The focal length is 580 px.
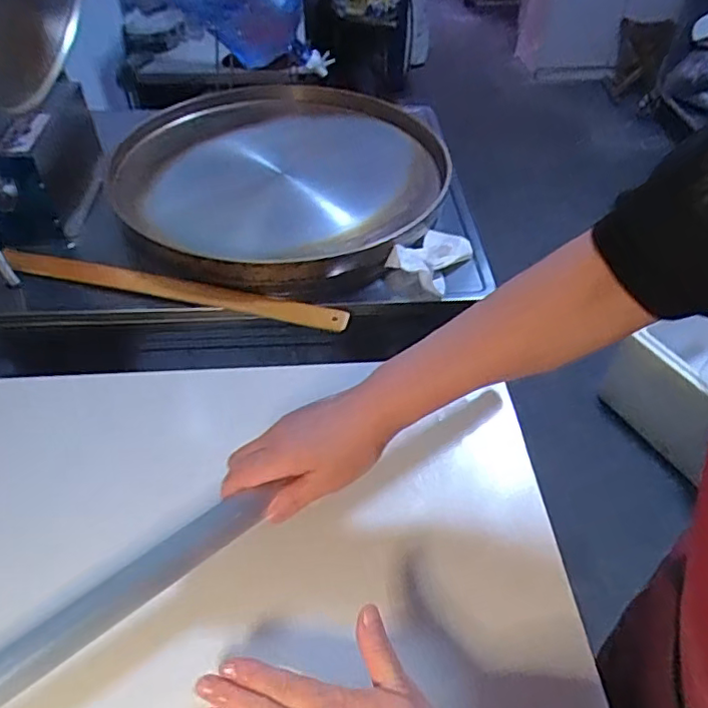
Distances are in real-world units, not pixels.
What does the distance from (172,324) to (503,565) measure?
1.872 feet

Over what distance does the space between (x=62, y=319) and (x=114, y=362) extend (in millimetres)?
101

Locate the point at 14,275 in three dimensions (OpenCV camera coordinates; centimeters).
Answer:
(-50.2, -11.6, 85.5)

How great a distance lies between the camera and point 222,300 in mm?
833

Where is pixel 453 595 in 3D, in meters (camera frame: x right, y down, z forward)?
(0.081, 0.196, 0.469)

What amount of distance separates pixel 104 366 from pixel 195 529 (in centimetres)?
52.1

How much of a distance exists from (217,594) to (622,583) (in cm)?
142.7

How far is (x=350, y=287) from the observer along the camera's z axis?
874 mm

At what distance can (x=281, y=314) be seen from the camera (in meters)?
0.826

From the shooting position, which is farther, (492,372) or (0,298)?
(0,298)

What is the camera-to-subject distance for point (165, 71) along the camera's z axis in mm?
1667

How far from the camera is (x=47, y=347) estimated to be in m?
0.843

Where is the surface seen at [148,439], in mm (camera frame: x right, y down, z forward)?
(-232, 97, 653)

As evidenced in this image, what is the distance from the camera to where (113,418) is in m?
0.634

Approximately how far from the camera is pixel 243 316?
0.838 metres

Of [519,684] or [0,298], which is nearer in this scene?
[519,684]

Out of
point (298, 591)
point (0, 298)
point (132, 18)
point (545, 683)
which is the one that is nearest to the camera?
point (545, 683)

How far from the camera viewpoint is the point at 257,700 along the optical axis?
39.0 cm

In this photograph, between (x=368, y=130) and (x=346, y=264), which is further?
(x=368, y=130)

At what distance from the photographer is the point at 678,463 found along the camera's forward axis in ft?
5.373

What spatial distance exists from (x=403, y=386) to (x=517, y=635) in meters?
0.214

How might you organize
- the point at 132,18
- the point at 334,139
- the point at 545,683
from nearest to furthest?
the point at 545,683 → the point at 334,139 → the point at 132,18

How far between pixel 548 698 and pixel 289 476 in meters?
0.246
